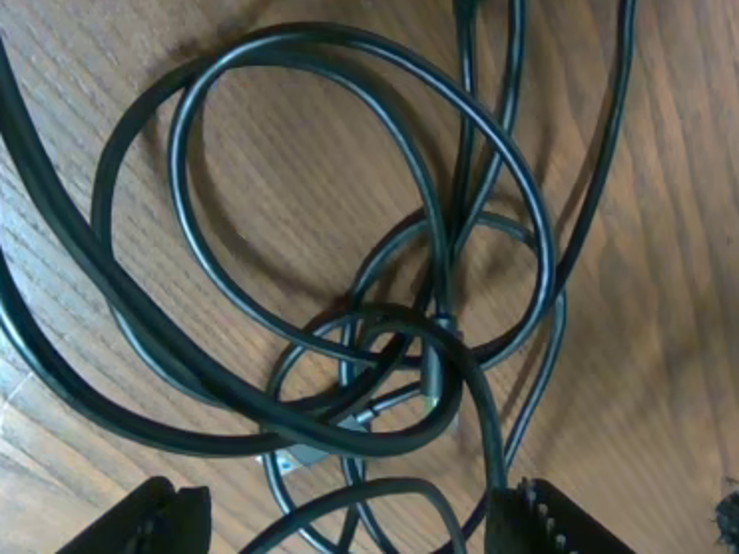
Q1. How far off is the surface at x=174, y=66 from whoever took this picture, in centimetres? No need to be exact.
A1. ~16 cm.

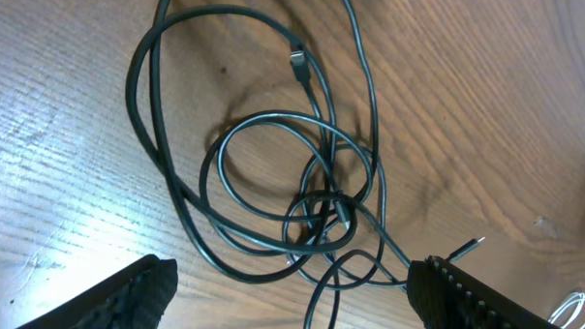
Q2. How far off is the surface at x=231, y=159 from whoever took this picture, in centimetres? No need to be exact.
A2. ~22 cm.

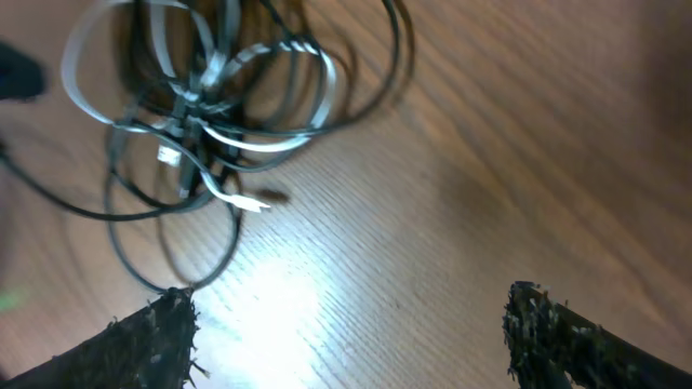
Q3. How far off is the surface at x=483, y=106 from whoever took this picture, in centimetres? No need to be exact.
A3. ~21 cm.

